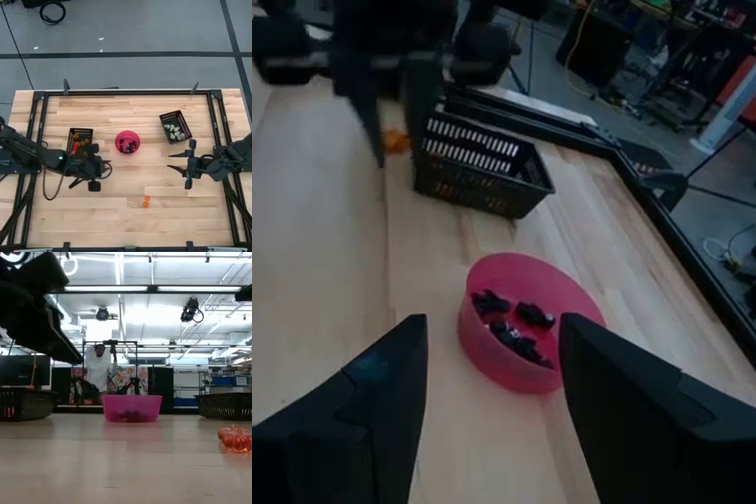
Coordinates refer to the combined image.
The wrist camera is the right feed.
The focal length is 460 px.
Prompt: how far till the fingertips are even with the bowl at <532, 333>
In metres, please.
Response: I'd say 0.243 metres.

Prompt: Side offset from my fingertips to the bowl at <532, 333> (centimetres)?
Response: Roughly 6.0 centimetres to the right for the bowl at <532, 333>.

